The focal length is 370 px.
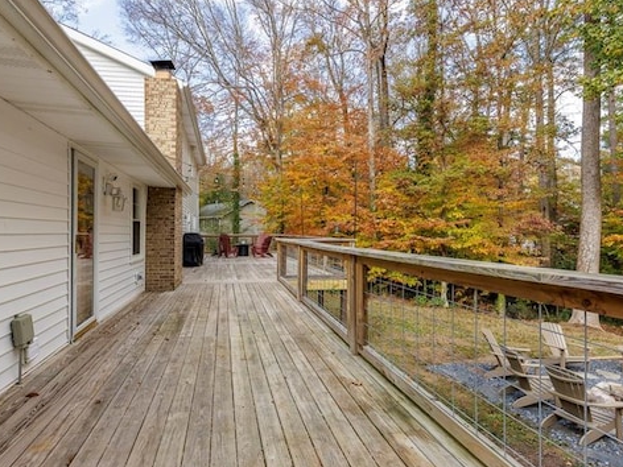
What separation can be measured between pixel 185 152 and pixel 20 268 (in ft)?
28.7

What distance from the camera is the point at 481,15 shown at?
1113 cm

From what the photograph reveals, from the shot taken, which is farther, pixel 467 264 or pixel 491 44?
pixel 491 44

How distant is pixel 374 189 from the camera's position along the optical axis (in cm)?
1038

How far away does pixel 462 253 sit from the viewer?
10.2 meters

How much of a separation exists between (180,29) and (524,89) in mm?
12951

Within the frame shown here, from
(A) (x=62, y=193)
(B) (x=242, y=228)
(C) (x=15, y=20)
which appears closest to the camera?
(C) (x=15, y=20)

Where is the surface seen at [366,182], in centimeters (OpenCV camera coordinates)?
(152, -147, 1096)

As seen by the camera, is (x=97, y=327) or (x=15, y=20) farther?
(x=97, y=327)

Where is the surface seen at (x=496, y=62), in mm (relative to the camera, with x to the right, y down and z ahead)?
(5061, -4729, 10828)

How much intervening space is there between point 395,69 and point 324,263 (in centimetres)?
826

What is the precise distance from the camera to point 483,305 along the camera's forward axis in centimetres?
1101

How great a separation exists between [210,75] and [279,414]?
627 inches

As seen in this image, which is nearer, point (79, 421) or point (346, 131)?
point (79, 421)

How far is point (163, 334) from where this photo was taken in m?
3.95

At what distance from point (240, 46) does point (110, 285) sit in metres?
13.2

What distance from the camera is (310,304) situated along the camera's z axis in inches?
210

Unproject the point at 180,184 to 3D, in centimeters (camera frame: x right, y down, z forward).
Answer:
(-241, -90, 657)

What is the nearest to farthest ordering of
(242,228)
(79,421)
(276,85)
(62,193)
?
(79,421) < (62,193) < (276,85) < (242,228)

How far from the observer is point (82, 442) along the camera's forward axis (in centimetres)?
189

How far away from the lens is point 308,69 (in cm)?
1406

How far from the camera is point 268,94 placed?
14917 mm

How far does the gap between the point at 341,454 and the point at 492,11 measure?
1285cm
